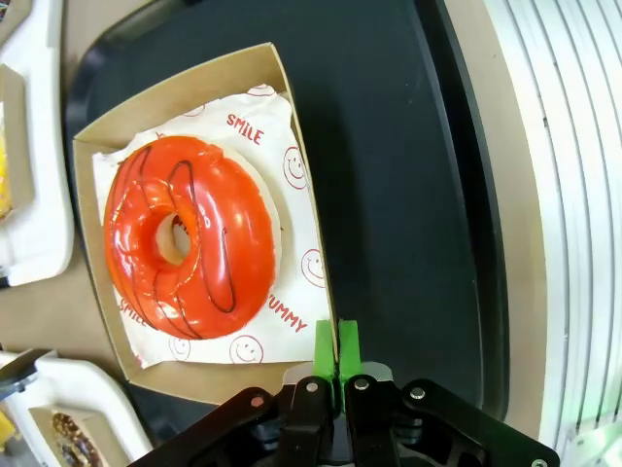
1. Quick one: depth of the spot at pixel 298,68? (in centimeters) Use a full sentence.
The depth of the spot at pixel 298,68 is 18.2 cm.
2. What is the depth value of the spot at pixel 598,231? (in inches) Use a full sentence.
The spot at pixel 598,231 is at a depth of 9.5 in.
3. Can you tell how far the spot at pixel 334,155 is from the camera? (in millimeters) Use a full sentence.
Seen from the camera, the spot at pixel 334,155 lies at a depth of 184 mm.
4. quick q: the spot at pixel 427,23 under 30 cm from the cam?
yes
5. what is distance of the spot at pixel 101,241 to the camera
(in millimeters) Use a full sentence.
The spot at pixel 101,241 has a depth from the camera of 169 mm.
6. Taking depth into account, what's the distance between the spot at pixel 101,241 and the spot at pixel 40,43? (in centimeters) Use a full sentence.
The vector from the spot at pixel 101,241 to the spot at pixel 40,43 has a length of 25.0 cm.
